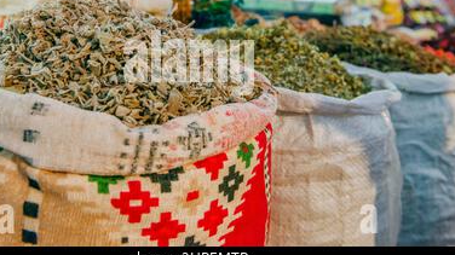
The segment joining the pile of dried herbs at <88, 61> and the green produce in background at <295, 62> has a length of 0.56 m.
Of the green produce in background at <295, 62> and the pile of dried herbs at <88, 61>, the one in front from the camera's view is the pile of dried herbs.
